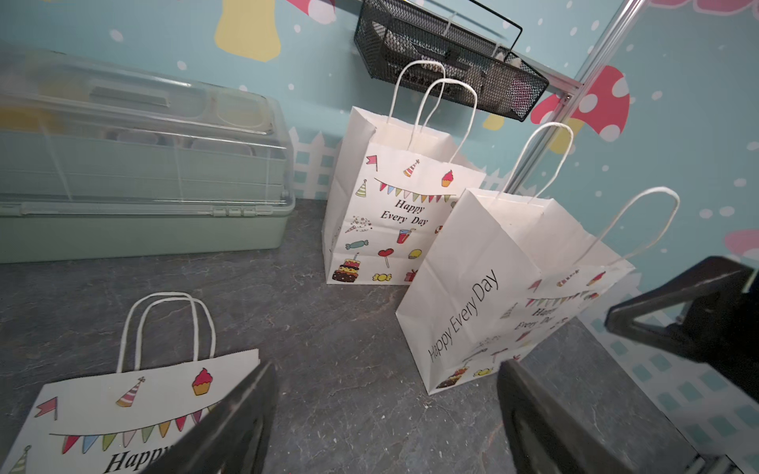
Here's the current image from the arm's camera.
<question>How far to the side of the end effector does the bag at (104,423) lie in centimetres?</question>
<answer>left: 28.6</answer>
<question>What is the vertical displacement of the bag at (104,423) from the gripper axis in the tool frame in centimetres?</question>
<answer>down: 20.0</answer>
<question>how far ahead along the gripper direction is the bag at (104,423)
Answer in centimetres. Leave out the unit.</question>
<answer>9.6</answer>
